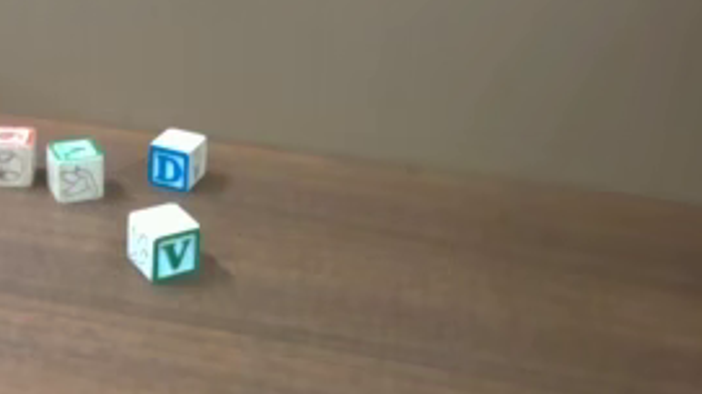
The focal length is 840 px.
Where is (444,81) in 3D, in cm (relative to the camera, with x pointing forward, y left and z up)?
(59.9, -6.5, 8.2)

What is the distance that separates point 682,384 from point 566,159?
23.4cm

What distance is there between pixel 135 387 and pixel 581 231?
30.4cm

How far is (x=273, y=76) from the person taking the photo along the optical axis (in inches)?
23.83

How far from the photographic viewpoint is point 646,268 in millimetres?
514

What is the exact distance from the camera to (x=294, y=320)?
0.421m

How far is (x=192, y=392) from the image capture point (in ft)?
1.192

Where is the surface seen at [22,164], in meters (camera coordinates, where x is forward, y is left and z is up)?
(0.504, 0.204, 0.020)

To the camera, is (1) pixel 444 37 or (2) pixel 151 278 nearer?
(2) pixel 151 278

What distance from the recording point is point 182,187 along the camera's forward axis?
1.734 feet

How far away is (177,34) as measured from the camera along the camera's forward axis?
1.950 feet

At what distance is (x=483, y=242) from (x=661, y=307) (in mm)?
103

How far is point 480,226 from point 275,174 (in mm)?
137

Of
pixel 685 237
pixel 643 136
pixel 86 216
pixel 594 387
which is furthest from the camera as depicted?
pixel 643 136

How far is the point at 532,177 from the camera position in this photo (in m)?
0.630

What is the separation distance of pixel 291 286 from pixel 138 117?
24.6 cm

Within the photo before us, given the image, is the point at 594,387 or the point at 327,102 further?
the point at 327,102

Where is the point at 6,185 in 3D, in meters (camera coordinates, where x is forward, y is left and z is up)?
(0.501, 0.212, 0.007)

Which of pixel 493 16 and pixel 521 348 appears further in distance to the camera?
pixel 493 16

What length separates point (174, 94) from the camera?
0.617 meters

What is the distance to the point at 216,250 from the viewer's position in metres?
0.469

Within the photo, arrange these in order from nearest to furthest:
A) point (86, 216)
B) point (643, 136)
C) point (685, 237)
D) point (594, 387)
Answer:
point (594, 387), point (86, 216), point (685, 237), point (643, 136)
